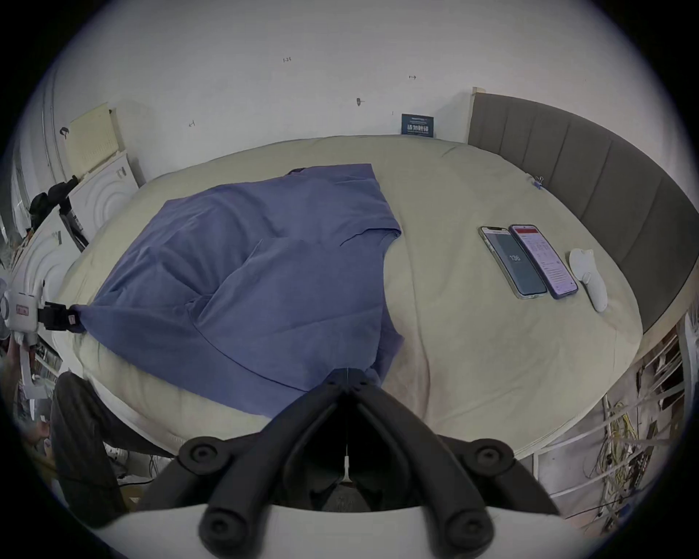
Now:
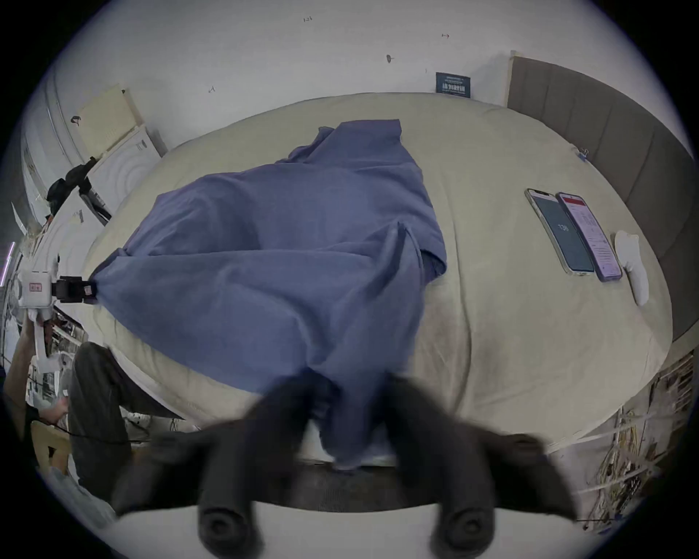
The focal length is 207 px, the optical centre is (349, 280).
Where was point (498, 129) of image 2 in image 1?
[458, 168]
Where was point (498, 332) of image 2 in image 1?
[453, 358]
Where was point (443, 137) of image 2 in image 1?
[406, 182]
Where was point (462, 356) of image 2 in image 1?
[422, 381]
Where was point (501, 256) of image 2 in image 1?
[455, 292]
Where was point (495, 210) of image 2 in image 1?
[450, 251]
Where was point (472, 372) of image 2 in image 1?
[432, 393]
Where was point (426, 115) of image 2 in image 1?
[392, 159]
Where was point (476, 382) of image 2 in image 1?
[436, 401]
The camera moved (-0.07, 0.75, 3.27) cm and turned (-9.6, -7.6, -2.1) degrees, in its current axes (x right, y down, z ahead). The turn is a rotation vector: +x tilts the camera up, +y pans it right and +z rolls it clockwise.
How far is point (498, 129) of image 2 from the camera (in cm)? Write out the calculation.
In image 1: (458, 168)
Lens distortion: too large to triangulate
Depth: about 33.0 cm
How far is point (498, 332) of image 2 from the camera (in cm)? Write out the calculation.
In image 1: (453, 358)
Lens distortion: too large to triangulate
Depth: about 13.8 cm
